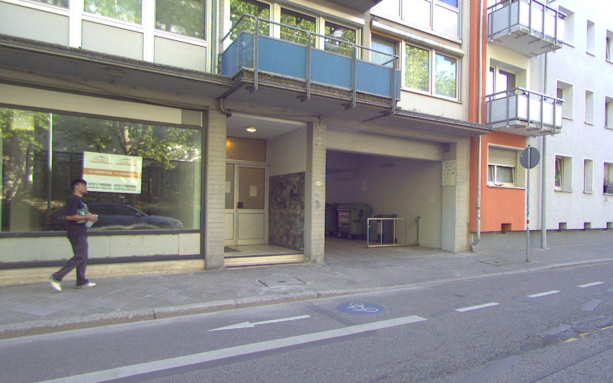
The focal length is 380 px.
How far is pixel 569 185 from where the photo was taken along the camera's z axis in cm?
1521

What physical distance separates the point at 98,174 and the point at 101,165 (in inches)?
7.2

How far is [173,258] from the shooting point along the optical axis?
7850 mm

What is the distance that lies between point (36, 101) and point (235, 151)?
506 cm

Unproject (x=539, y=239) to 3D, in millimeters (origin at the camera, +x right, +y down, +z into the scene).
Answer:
(8444, 1655, 13781)

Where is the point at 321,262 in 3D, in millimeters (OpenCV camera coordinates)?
(369, 1657, 9227)

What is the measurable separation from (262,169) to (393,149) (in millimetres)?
3985

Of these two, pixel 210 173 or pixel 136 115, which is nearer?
pixel 136 115

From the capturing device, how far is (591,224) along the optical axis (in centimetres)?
1618

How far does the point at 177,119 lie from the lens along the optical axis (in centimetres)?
802

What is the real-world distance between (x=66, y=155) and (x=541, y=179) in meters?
19.4

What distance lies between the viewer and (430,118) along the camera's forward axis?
1027 centimetres

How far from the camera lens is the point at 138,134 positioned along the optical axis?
9224mm

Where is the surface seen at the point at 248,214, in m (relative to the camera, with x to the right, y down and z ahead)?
(-1.69, 0.64, 11.28)

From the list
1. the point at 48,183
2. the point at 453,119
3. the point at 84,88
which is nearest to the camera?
the point at 84,88

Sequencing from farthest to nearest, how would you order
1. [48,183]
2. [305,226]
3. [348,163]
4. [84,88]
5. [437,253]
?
[48,183] → [348,163] → [437,253] → [305,226] → [84,88]

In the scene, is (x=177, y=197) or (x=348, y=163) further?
(x=348, y=163)

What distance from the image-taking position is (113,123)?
7949mm

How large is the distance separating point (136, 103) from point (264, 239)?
211 inches

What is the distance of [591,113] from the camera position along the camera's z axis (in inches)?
636

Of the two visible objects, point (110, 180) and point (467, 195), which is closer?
point (110, 180)

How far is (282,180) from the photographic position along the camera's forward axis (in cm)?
1063

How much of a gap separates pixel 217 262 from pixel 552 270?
8.06m
